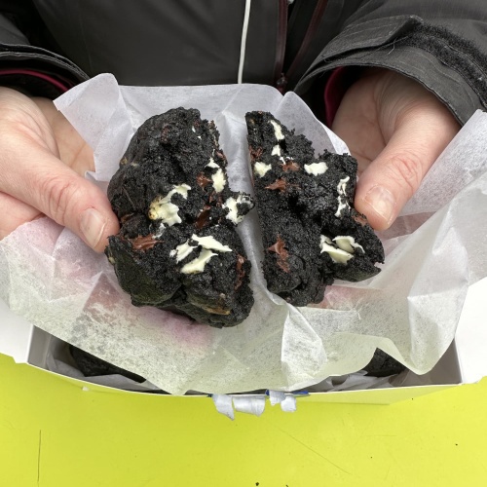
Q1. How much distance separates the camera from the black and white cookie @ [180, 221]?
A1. 13.9 in

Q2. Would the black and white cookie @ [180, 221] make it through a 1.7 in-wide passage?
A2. no

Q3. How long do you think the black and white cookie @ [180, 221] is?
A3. 3.8 in

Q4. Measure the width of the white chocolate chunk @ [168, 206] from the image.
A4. 0.6 in

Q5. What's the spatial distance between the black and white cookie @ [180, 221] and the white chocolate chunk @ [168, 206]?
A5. 0.3 in

